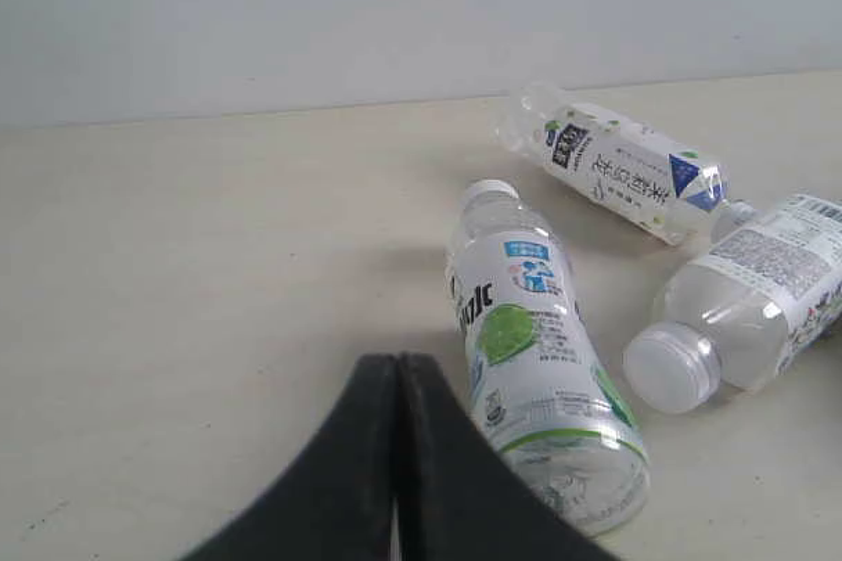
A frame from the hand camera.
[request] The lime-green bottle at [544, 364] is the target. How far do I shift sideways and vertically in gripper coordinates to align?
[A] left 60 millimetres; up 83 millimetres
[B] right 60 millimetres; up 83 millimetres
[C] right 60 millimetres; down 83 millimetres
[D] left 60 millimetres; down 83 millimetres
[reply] C
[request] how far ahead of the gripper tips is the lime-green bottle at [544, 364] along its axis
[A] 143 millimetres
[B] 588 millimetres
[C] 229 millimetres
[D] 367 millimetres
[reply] A
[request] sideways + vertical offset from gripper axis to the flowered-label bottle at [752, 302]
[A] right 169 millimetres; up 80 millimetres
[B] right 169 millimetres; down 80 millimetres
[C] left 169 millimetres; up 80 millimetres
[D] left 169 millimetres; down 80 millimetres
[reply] B
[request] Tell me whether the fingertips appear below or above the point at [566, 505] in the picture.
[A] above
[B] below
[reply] A
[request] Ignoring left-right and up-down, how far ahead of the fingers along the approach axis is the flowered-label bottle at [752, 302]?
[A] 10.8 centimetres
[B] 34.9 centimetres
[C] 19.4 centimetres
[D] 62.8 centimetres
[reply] C
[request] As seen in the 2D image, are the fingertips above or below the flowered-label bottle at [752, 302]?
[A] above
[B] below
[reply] B
